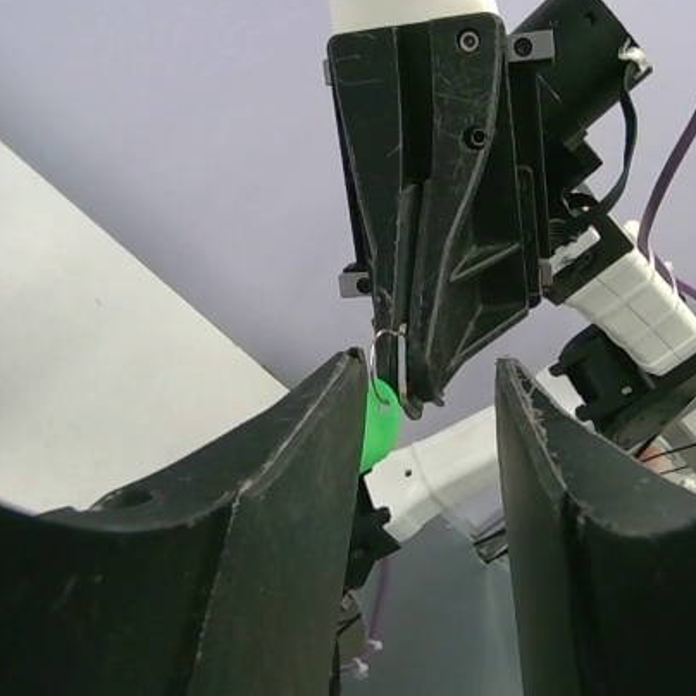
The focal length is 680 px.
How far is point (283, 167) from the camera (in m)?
0.797
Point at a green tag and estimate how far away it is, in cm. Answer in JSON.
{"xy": [381, 416], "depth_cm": 16.2}
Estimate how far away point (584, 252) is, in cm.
37.0
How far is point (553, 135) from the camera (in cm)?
32.5
